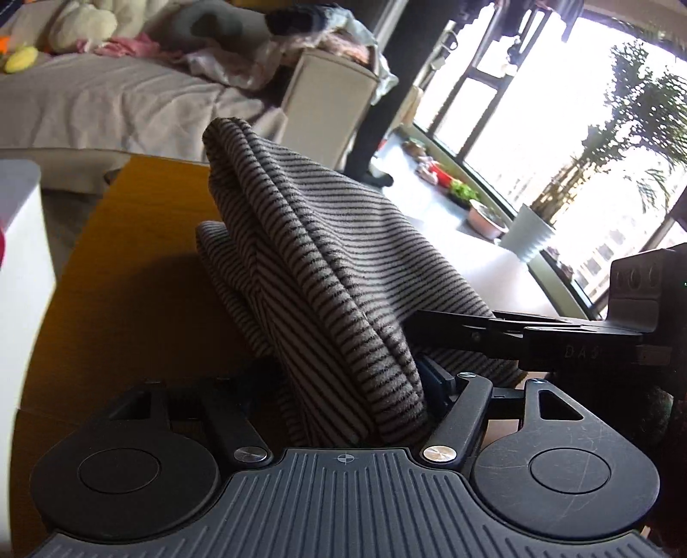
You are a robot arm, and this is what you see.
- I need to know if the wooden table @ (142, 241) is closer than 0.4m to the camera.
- yes
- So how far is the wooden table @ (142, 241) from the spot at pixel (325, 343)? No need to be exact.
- 0.16m or so.
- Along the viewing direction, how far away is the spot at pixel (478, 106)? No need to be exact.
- Depth: 2.68m.
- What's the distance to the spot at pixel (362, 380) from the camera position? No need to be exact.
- It's 0.10m away.
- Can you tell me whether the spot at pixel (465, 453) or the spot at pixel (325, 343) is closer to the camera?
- The spot at pixel (465, 453) sits closer.
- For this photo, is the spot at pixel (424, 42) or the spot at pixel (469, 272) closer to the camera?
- The spot at pixel (469, 272) is the nearer one.
